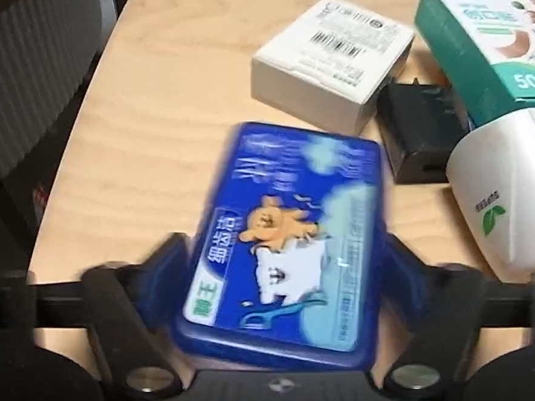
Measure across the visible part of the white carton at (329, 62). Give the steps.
Actual span: about 6.1 cm
Edges: (270, 39), (384, 85)
Span in the image = sqrt((384 - 270)^2 + (85 - 39)^2) = 123 px
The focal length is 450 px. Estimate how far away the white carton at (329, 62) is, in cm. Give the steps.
Distance = focal length * actual span / span in the image = 450 * 6.1 / 123 = 22.3 cm
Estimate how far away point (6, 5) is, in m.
0.235
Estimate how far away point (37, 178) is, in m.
0.422
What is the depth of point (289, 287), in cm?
12.5
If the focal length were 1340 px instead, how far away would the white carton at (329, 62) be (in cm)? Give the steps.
Distance = focal length * actual span / span in the image = 1340 * 6.1 / 123 = 66.5 cm
